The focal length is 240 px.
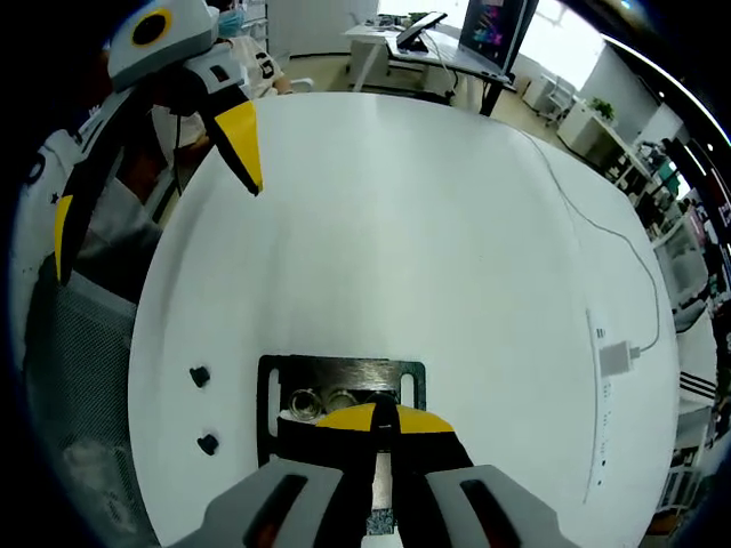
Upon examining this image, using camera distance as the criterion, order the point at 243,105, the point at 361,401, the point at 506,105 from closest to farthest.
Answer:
the point at 243,105 → the point at 361,401 → the point at 506,105

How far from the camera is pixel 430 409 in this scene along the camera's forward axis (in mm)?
184

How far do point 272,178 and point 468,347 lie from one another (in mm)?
293

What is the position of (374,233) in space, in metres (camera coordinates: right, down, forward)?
(-0.001, -0.057, 0.243)

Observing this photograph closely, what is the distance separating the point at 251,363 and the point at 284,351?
3.3 cm

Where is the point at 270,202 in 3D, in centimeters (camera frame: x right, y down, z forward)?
(-12.0, -9.9, 24.6)

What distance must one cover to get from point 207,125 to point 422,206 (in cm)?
23.3

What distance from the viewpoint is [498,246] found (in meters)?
0.26

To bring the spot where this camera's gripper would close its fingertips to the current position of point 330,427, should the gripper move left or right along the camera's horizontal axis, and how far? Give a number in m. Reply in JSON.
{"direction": "left", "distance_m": 0.021}

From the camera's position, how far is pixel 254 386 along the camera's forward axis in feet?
0.57

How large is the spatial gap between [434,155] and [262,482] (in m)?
0.38

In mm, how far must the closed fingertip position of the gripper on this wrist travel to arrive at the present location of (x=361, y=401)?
21

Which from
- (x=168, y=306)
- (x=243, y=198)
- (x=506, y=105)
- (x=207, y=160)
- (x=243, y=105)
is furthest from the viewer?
(x=506, y=105)

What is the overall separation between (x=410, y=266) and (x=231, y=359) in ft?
0.62

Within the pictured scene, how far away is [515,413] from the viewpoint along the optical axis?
0.612 ft

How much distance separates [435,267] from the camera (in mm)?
235

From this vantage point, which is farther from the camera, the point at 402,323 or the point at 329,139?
the point at 329,139

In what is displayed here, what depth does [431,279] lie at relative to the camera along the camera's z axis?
230 millimetres

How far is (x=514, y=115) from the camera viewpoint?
2.08 meters

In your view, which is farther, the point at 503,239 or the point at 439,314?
the point at 503,239

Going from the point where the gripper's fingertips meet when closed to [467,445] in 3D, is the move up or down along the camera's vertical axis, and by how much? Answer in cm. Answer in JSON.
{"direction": "down", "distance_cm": 7.8}

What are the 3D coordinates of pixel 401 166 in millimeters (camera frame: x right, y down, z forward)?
(34, -163, 290)

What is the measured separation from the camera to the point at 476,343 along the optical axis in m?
0.21

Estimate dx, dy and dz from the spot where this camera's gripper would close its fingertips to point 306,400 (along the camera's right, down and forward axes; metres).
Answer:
(-0.048, 0.008, 0.013)

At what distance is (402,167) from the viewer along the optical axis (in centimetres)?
28.8

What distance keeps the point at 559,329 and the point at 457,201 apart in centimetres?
20.2

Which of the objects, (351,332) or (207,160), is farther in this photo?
(207,160)
